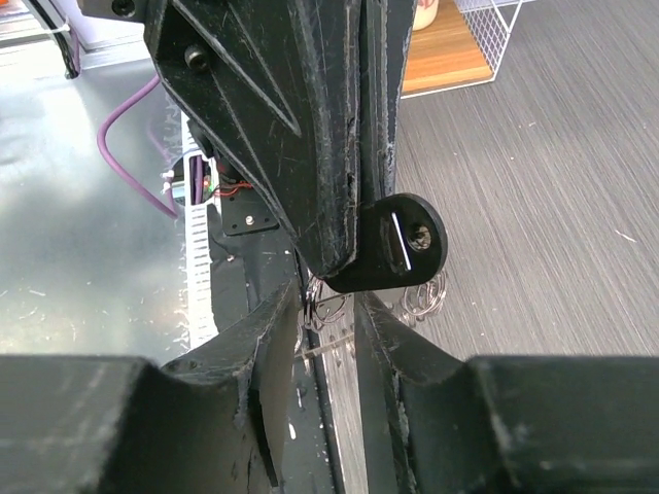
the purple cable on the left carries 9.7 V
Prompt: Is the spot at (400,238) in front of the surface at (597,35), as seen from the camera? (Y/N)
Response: Y

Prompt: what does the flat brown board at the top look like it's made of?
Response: wood, by the look of it

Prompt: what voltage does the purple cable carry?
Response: 9.7 V

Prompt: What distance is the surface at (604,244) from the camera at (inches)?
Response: 18.2

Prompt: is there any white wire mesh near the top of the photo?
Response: yes, at the top right

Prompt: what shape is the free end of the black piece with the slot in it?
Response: it's rounded, like a smooth curve.

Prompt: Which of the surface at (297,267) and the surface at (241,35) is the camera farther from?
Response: surface at (297,267)

